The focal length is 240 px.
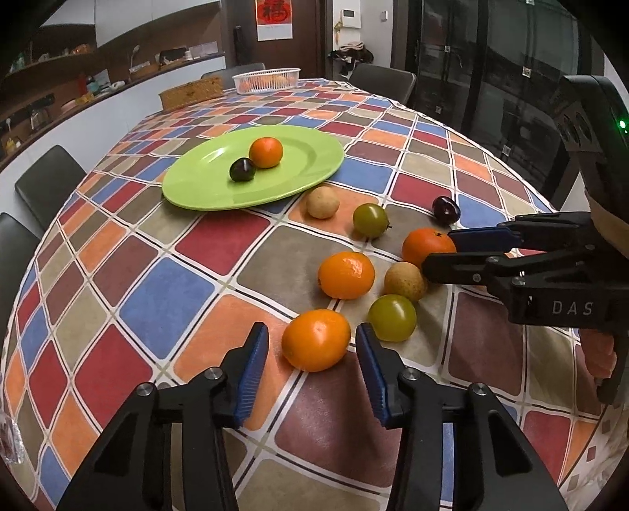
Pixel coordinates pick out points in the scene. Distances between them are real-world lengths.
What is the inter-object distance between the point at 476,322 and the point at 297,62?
2572mm

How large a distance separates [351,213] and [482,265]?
0.128 m

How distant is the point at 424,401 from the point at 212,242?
18.7 centimetres

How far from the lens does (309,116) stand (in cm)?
41.9

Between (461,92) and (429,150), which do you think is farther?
(461,92)

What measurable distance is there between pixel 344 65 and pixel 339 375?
231.7 centimetres

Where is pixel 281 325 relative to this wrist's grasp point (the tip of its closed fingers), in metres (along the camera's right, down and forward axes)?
(-0.018, 0.001, 0.013)

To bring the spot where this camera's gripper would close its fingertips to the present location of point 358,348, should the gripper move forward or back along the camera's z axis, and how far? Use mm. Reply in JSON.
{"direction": "back", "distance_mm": 20}

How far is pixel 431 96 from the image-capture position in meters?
1.284

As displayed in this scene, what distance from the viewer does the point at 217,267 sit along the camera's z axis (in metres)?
0.174

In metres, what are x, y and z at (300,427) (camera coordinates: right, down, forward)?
(-0.006, 0.082, 0.105)

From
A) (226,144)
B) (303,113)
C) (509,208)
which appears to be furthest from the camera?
(303,113)

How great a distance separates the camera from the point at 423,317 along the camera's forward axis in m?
0.144

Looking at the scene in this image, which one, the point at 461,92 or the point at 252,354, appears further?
the point at 461,92

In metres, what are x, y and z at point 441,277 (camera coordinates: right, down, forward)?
(0.078, 0.006, 0.131)

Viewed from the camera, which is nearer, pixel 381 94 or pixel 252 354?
pixel 252 354

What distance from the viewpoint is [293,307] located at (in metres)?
0.152

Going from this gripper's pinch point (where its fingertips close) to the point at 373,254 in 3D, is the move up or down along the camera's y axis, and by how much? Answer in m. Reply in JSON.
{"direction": "up", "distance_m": 0.044}

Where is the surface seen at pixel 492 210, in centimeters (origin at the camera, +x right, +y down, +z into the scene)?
(21.4, -6.7, 22.3)

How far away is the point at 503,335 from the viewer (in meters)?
0.129

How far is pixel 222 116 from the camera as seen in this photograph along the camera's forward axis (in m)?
0.477

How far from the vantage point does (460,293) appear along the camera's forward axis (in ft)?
0.506

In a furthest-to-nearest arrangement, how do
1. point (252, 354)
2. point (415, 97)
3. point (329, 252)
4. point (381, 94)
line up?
point (415, 97) → point (381, 94) → point (329, 252) → point (252, 354)

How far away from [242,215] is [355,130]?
277mm

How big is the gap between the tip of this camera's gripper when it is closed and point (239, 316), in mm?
49

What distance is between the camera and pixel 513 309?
0.075m

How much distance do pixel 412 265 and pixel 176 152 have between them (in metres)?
0.411
